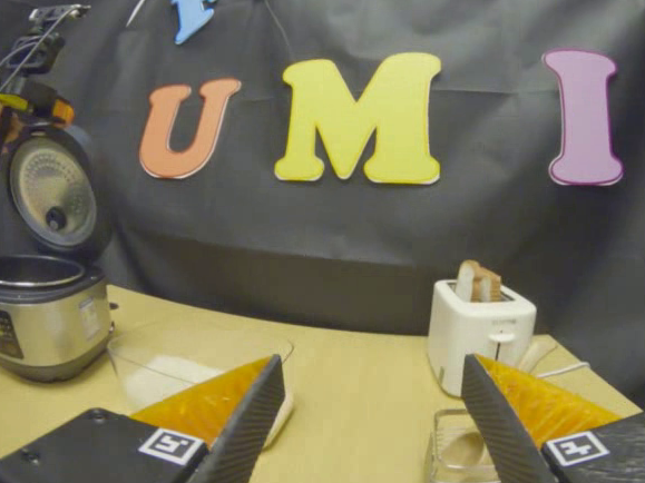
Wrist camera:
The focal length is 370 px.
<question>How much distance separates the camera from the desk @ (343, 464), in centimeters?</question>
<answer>Maybe 30.9 cm.</answer>
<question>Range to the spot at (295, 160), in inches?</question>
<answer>Around 29.7 in.</answer>
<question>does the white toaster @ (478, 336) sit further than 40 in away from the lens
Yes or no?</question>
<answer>No</answer>
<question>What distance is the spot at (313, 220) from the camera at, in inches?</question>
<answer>It's 29.2 in away.</answer>
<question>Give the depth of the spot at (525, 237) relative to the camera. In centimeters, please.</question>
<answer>Looks like 59.6 cm.</answer>
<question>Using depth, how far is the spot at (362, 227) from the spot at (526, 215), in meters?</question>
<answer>Best guess: 0.311 m.</answer>
